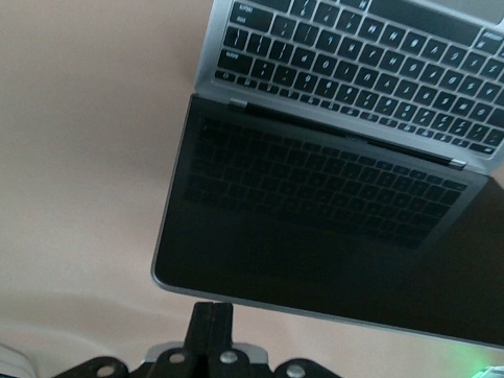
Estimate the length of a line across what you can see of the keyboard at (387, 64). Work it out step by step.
Physical span ~ 10.0 cm
Edges: (370, 121), (406, 1)
Span in the image = sqrt((406 - 370)**2 + (121 - 1)**2) = 125 px
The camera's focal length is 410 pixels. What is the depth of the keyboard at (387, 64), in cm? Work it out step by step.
Depth = focal length * physical span / span in the image = 410 * 10.0 / 125 = 32.8 cm
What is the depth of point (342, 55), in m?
0.33
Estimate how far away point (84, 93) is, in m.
0.34
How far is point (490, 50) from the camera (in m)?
0.33
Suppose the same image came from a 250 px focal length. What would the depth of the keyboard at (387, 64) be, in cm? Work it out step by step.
Depth = focal length * physical span / span in the image = 250 * 10.0 / 125 = 20.0 cm
